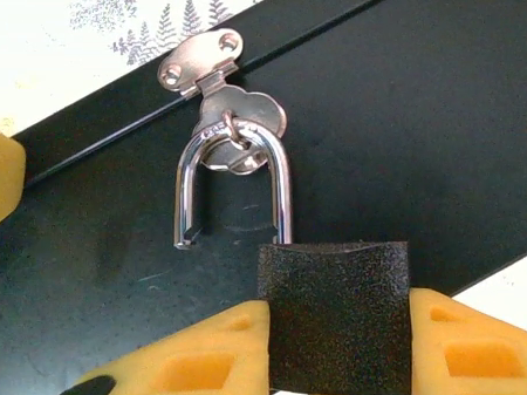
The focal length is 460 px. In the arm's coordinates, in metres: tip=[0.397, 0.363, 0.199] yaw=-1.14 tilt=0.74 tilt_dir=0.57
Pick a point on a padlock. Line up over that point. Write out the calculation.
Padlock: pixel (333, 277)
Spot straight below the gripper: (335, 319)
Error right in the image: about 0.001 m
Error up in the image: about 0.009 m
Image right, in the arm's axes = (cos(yaw), sin(yaw)) = (cos(-1.14), sin(-1.14)) = (0.418, -0.909)
Image up, in the arm's axes = (-sin(yaw), cos(yaw)) = (0.909, 0.418)
Move = error right * image right + error up * image up = 0.001 * (0.418, -0.909) + 0.009 * (0.909, 0.418) = (0.009, 0.003) m
New position = tip + move = (0.397, 0.363) + (0.009, 0.003) = (0.406, 0.366) m
Length of the move = sqrt(0.009^2 + 0.003^2) = 0.009 m
Lined up to begin with (within 0.02 m)? 0.009 < 0.02, so yes
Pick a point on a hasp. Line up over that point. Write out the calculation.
Hasp: pixel (212, 73)
Spot straight below the gripper: (335, 319)
Error right in the image: about -0.032 m
Error up in the image: about 0.061 m
Image right, in the arm's axes = (cos(yaw), sin(yaw)) = (cos(-1.14), sin(-1.14)) = (0.418, -0.909)
Image up, in the arm's axes = (-sin(yaw), cos(yaw)) = (0.909, 0.418)
Move = error right * image right + error up * image up = -0.032 * (0.418, -0.909) + 0.061 * (0.909, 0.418) = (0.042, 0.055) m
New position = tip + move = (0.397, 0.363) + (0.042, 0.055) = (0.439, 0.418) m
Length of the move = sqrt(0.042^2 + 0.055^2) = 0.069 m
Lined up to begin with (within 0.02 m)? 0.069 >= 0.02, so no
